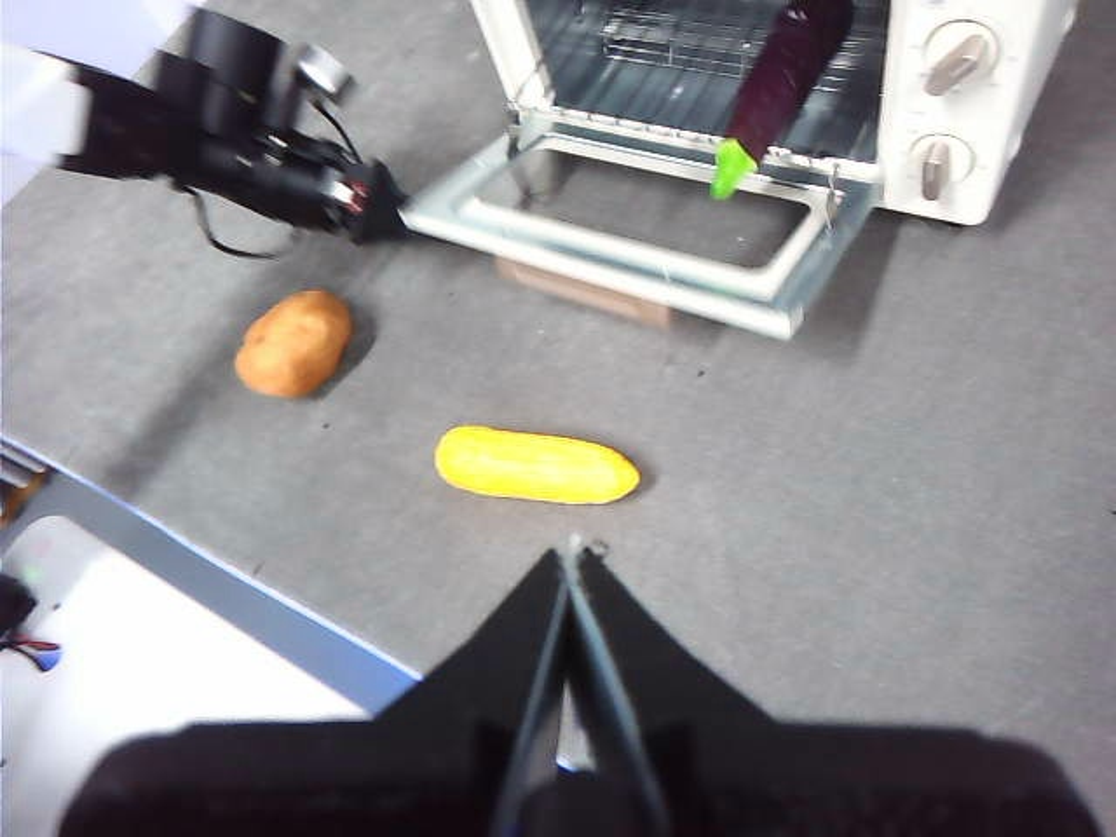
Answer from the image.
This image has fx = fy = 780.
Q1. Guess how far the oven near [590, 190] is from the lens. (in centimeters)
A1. ~64.2 centimeters

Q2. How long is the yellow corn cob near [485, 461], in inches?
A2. ~5.2 inches

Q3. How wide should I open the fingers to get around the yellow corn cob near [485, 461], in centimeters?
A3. ~4.1 centimeters

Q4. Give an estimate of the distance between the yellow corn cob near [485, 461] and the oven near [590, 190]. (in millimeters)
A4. ~267 millimeters

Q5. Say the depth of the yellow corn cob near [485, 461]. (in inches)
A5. ~19.5 inches

